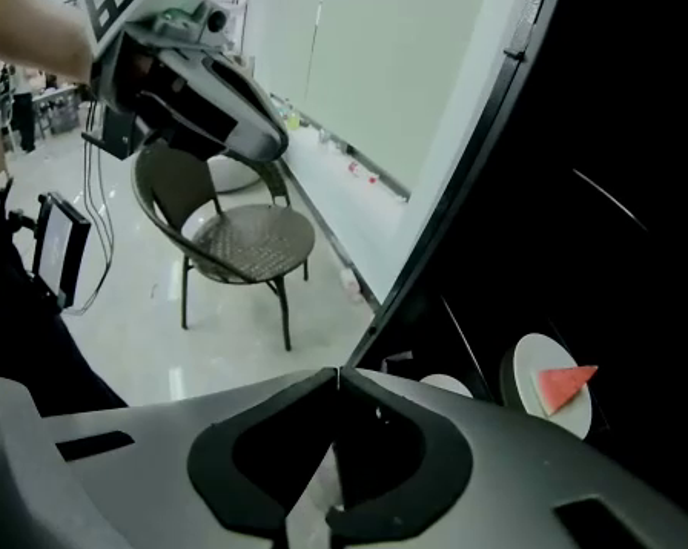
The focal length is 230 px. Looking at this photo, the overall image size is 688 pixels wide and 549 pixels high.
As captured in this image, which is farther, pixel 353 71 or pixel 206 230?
pixel 353 71

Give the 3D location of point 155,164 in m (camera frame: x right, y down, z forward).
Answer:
(-0.510, -0.290, 0.482)

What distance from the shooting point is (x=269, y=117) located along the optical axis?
0.132 metres

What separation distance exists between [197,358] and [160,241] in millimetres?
732

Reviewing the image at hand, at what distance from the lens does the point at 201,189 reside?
68.3cm

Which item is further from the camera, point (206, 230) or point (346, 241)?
point (346, 241)

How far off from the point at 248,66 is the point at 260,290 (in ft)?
12.998

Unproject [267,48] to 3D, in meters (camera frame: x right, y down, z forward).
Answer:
(-0.994, -2.971, 2.176)

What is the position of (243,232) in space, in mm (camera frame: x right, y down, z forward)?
(-339, -140, 734)

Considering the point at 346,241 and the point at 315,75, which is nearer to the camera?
the point at 346,241

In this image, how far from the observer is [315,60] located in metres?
1.390

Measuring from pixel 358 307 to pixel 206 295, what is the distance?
69.0 centimetres

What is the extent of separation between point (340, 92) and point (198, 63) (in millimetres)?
1554

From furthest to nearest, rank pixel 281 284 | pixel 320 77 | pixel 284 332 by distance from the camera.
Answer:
pixel 320 77
pixel 284 332
pixel 281 284

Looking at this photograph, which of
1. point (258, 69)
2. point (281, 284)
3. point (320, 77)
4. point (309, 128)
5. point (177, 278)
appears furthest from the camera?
point (258, 69)

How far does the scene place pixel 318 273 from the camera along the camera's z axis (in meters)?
1.180

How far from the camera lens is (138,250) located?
985mm

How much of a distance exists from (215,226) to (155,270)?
0.525 meters

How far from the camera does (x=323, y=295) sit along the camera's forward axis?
3.603 ft

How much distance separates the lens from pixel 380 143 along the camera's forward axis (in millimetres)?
1084

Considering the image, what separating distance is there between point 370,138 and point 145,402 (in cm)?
153.1

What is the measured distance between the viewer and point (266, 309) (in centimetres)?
95.8

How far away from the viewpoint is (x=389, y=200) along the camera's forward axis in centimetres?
108.6
